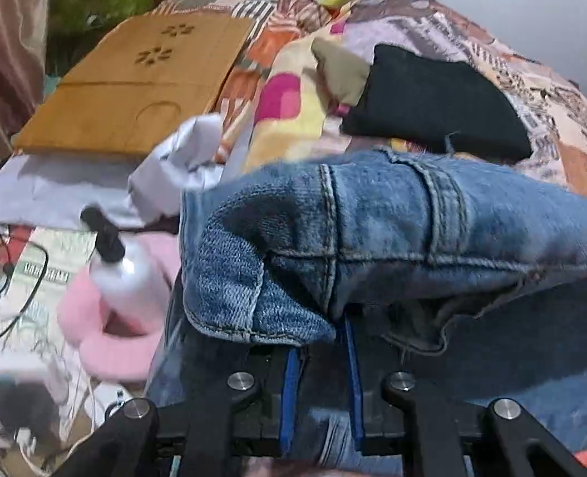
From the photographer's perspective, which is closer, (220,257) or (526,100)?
(220,257)

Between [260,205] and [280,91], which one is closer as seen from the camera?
[260,205]

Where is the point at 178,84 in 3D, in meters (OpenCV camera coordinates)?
(-0.193, -0.249, 0.495)

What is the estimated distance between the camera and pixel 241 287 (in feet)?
0.311

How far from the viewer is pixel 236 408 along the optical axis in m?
0.072

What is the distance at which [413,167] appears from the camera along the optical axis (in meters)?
0.095

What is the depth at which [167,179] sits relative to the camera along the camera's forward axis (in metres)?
0.368

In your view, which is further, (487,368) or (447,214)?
(487,368)

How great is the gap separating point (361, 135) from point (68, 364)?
17.66 inches

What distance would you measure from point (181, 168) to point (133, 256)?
0.454 ft

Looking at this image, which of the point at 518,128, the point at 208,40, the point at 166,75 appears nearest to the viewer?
the point at 518,128

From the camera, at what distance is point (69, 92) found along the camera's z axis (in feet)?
1.536

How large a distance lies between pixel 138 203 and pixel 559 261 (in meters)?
0.449

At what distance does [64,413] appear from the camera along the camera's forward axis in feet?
0.970

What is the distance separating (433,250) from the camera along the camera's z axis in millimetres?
89

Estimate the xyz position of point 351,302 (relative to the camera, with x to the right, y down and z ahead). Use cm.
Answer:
(1.7, 1.9, 9.9)

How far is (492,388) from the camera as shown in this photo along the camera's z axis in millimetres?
152

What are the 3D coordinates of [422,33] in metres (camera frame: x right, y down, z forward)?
(0.278, -0.456, 0.618)

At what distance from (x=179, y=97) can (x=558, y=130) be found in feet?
2.027

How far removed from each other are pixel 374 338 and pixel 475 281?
38mm

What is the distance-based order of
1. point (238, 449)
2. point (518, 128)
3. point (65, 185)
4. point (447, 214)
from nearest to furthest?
point (238, 449), point (447, 214), point (518, 128), point (65, 185)

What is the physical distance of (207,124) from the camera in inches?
15.21

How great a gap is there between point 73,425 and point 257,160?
1.202 ft
